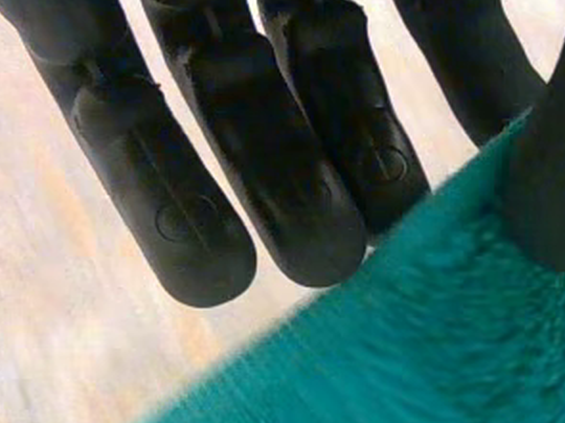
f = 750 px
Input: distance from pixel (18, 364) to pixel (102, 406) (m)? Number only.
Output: 0.079
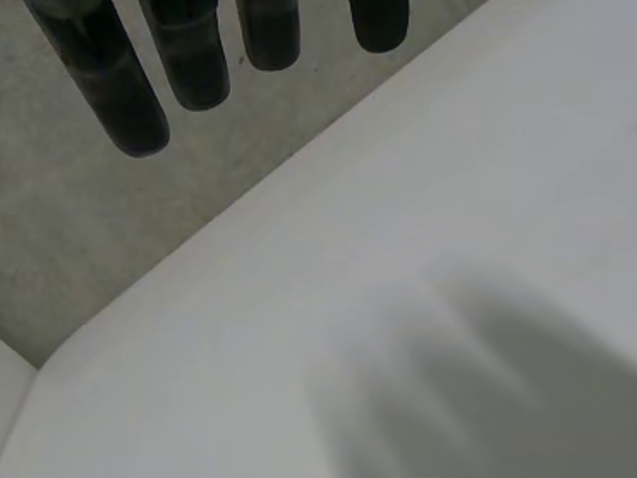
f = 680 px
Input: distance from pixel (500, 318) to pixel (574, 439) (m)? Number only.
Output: 0.071
